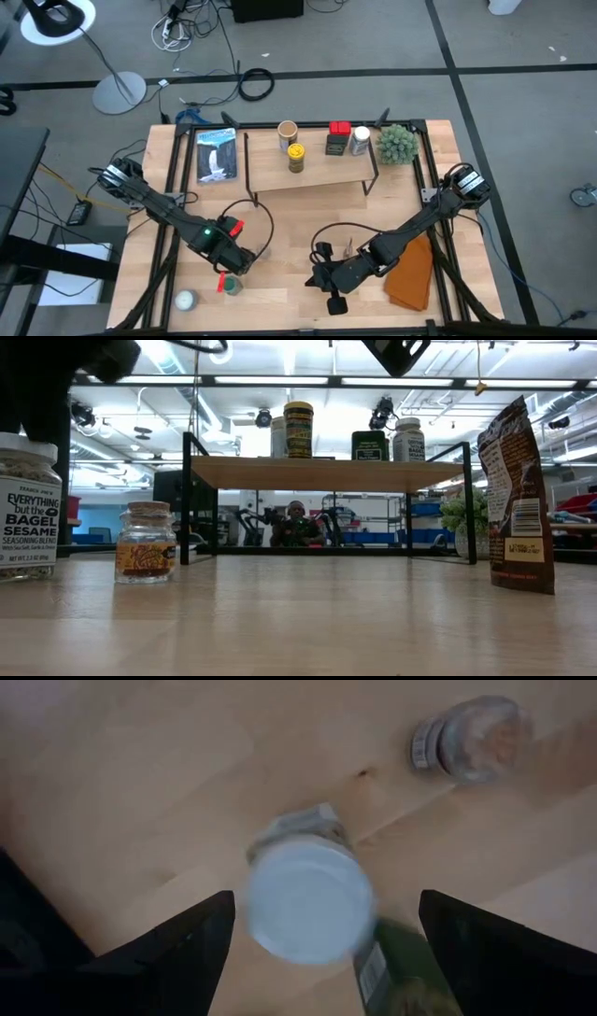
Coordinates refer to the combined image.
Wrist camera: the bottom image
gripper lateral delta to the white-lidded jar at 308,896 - Left by 0.3in.
